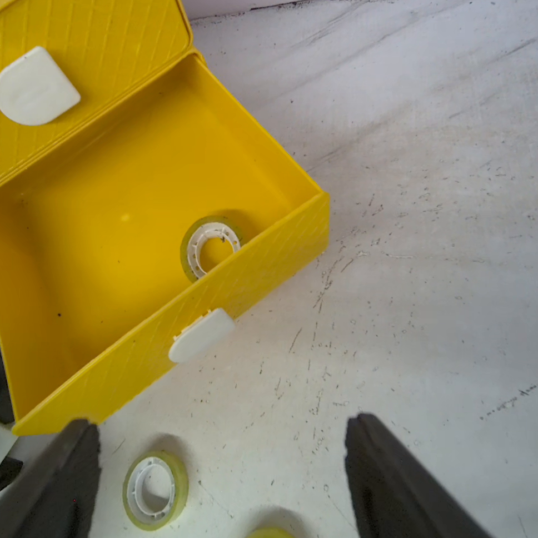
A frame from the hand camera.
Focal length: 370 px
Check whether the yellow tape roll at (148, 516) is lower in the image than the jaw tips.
yes
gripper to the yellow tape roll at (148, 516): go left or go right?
left
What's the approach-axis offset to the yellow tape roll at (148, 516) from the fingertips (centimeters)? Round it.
8
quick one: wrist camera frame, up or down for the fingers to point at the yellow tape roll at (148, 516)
down
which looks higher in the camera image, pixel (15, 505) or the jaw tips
the jaw tips
